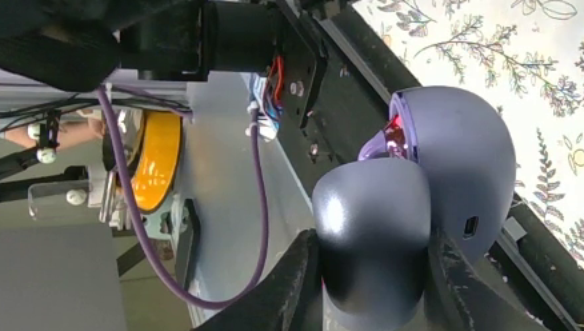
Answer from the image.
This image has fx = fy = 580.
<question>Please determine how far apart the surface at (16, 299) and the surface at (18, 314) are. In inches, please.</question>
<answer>roughly 2.5in</answer>
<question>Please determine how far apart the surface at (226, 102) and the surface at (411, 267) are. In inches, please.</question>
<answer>roughly 24.2in</answer>
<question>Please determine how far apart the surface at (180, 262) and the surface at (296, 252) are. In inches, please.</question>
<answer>roughly 33.7in</answer>
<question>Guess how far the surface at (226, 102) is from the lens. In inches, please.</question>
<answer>28.5in, roughly.</answer>
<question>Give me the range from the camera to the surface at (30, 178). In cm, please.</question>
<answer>About 133.5cm.</answer>
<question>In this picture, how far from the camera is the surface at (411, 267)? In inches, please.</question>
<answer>The surface at (411, 267) sits about 4.9in away.</answer>
